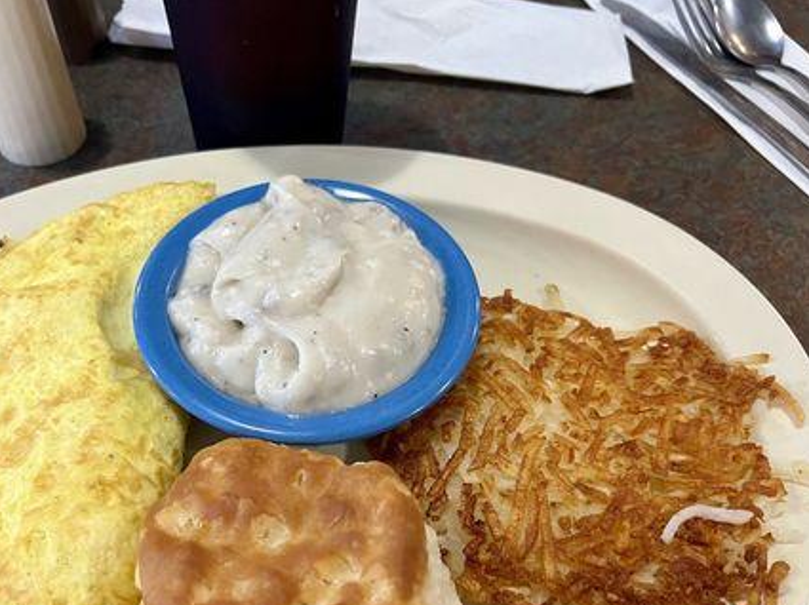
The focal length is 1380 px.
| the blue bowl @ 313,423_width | 11.1cm. |
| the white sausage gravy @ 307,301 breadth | 9.0cm. |
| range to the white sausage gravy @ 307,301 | 44.5cm. |
